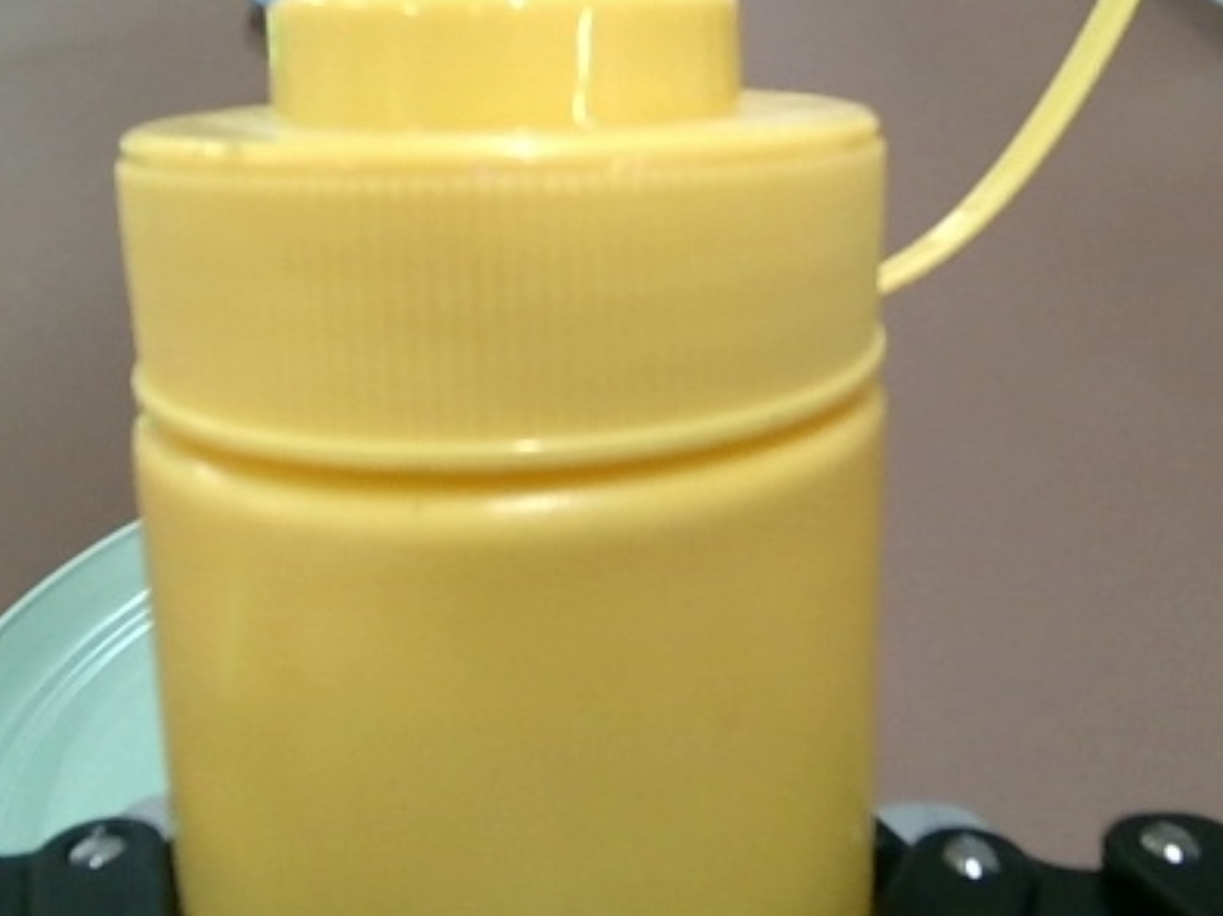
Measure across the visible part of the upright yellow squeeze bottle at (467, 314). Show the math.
True size: about 5.3 cm
Edge pixels: (131, 314), (877, 314)
Size in pixels = 877 - 131 = 746 px
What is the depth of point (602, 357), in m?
0.073
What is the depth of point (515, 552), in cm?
7.3
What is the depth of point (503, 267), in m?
0.071
